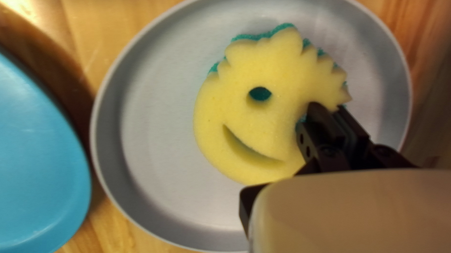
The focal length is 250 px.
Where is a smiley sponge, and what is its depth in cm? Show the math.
Location: (274, 75)
Opposite edges: (218, 169), (310, 43)
Size in the image = √((310 − 218)² + (169 − 43)²) = 156 px
Real size ≈ 9.5 cm
Distance from the camera = focal length × real size ÷ size in the image = 250 × 9.5 ÷ 156 = 15.2 cm
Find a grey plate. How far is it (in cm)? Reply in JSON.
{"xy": [171, 192], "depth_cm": 23.4}
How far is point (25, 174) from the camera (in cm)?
20.0
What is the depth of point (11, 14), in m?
0.147
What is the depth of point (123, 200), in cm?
20.8
